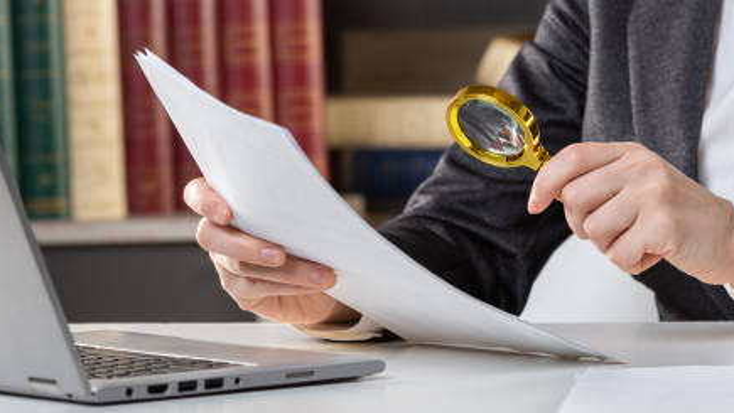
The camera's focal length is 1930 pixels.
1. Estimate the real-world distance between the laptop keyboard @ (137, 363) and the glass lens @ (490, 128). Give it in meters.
0.3 m
